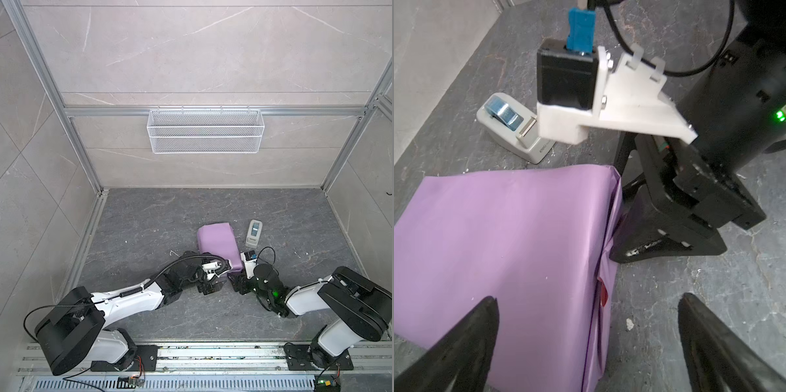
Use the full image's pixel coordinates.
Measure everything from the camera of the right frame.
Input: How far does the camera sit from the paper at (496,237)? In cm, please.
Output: Roughly 17cm.
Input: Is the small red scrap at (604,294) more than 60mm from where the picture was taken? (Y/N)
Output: Y
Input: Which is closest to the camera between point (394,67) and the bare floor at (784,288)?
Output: The bare floor at (784,288) is the nearer one.
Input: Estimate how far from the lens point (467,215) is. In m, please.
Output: Roughly 0.19m.
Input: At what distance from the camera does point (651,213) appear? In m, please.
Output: The camera is 0.12m from point (651,213).
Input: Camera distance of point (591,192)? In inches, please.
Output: I'd estimate 6in.
